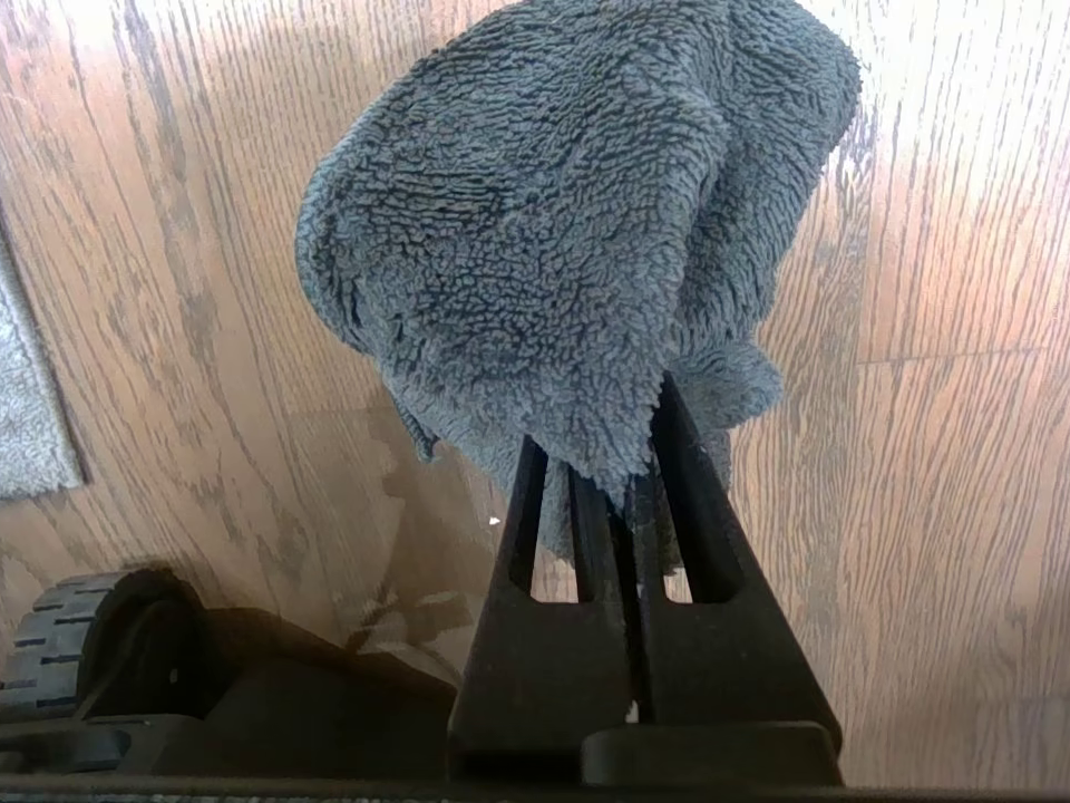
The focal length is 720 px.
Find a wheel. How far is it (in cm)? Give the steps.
Location: (119, 617)
Opposite edges: (10, 654), (196, 631)
Apparent size = √((196 − 10)² + (654 − 631)²) = 187 px
Actual size ≈ 11.7 cm
Depth = focal length × actual size ÷ apparent size = 720 × 11.7 ÷ 187 = 45.0 cm
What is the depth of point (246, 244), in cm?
43.6
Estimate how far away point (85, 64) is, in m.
0.398
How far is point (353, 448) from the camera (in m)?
0.490
